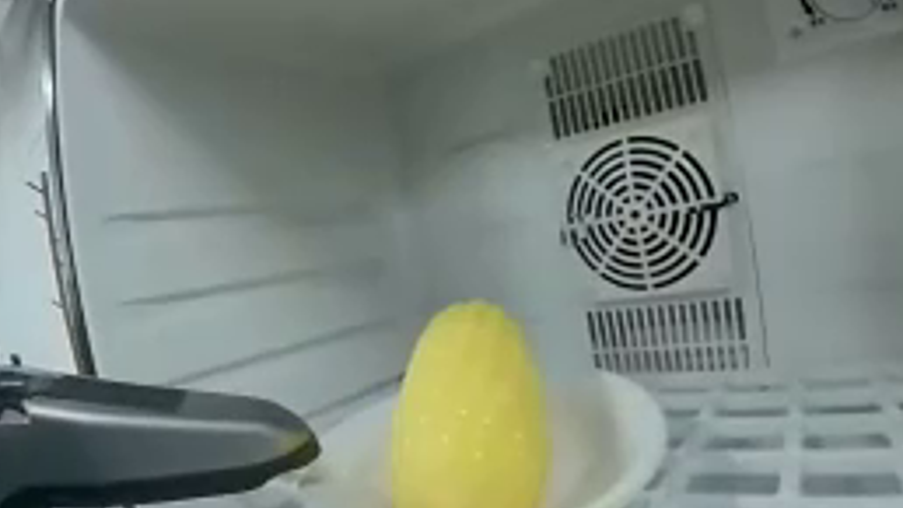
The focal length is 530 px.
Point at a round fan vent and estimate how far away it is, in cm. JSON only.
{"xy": [649, 204], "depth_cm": 27.1}
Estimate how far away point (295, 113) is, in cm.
30.4
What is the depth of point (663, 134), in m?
0.265
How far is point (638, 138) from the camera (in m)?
0.272
